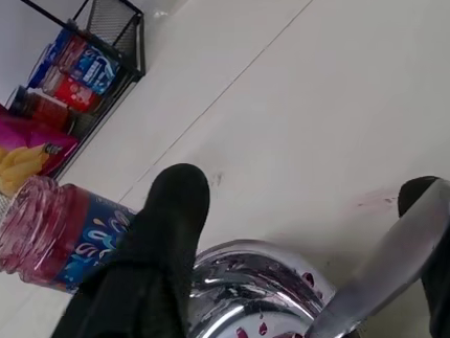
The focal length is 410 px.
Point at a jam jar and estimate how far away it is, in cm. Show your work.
Location: (55, 232)
Opposite edges: (37, 284), (79, 187)
Span in pixels = √((79 - 37)² + (284 - 187)²) = 106 px
True span ≈ 5.6 cm
Depth = focal length × true span / span in pixels = 410 × 5.6 / 106 = 21.7 cm
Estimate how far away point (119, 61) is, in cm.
45.1
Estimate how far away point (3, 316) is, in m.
0.435
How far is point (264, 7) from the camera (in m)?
0.315
